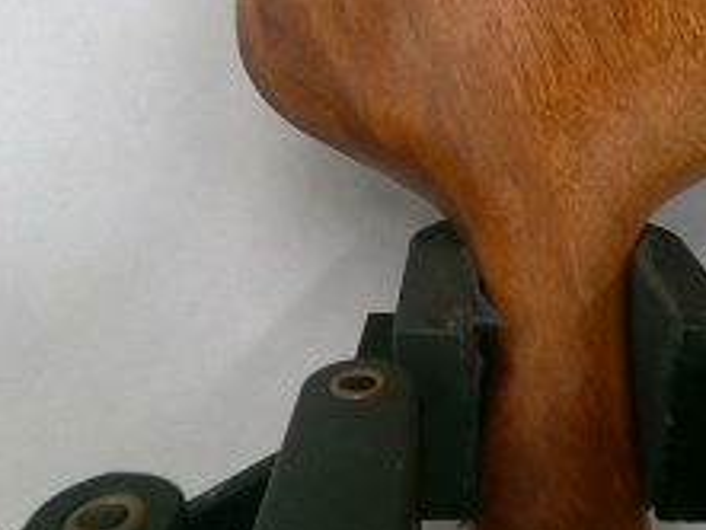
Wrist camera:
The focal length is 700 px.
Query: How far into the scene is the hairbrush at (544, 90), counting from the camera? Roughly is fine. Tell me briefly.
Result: Approximately 73 mm.
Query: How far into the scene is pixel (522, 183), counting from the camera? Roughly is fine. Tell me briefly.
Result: Approximately 73 mm.
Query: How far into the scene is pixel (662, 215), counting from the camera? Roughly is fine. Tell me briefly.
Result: Approximately 114 mm.
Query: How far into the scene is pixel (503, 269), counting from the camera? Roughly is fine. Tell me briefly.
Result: Approximately 74 mm.
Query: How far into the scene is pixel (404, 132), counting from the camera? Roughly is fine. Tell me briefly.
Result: Approximately 77 mm.
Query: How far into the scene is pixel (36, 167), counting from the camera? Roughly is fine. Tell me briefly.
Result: Approximately 132 mm.
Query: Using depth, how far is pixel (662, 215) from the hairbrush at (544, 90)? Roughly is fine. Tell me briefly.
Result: That's roughly 54 mm.
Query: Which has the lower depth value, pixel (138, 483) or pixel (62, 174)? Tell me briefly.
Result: Pixel (138, 483) is closer to the camera.
